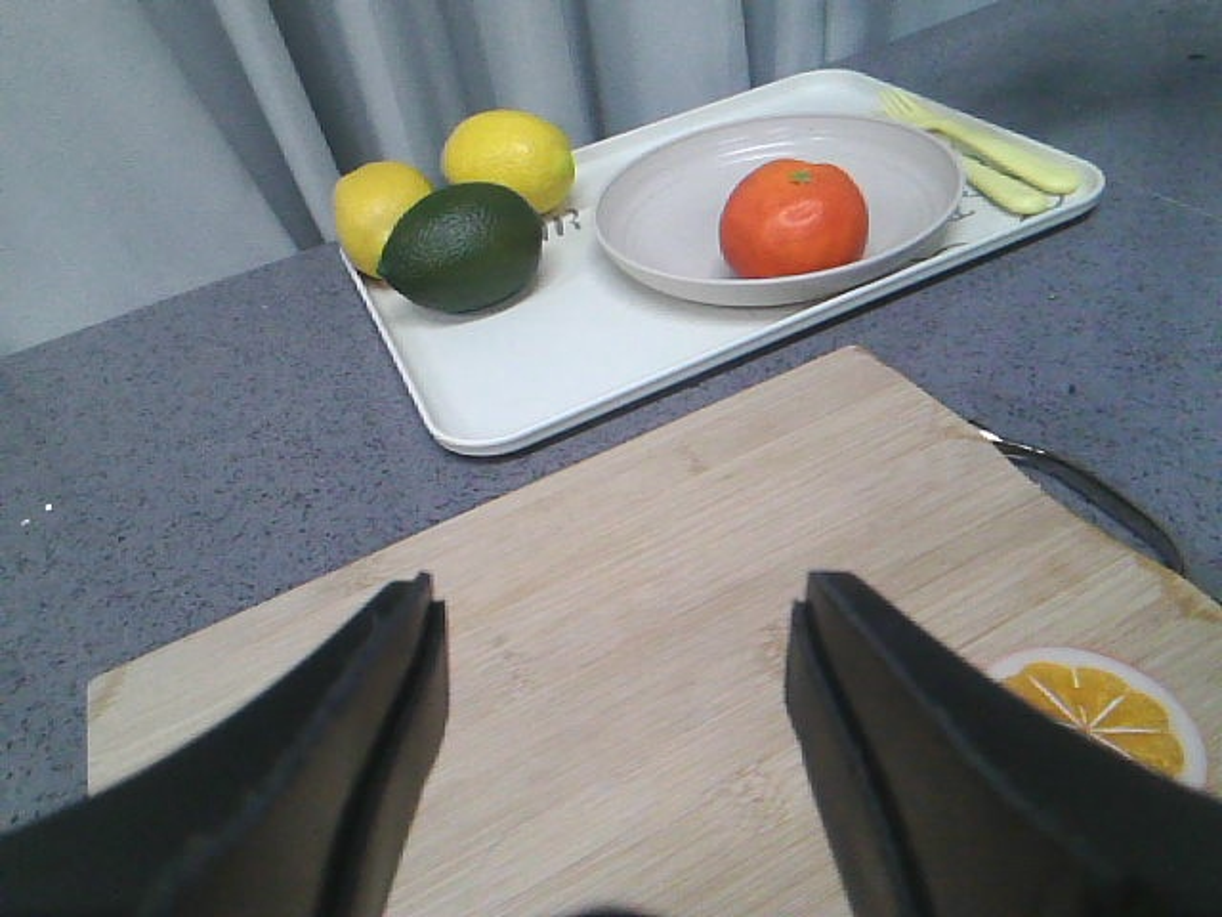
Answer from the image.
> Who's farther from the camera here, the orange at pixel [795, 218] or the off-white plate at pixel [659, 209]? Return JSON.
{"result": "off-white plate"}
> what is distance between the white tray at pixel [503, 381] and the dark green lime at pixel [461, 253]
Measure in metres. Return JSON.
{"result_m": 0.069}
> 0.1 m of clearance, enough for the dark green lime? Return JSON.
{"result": true}
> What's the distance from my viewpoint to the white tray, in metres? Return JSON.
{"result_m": 0.454}
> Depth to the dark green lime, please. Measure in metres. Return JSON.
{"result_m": 0.467}
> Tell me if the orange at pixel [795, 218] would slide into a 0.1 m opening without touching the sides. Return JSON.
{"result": true}
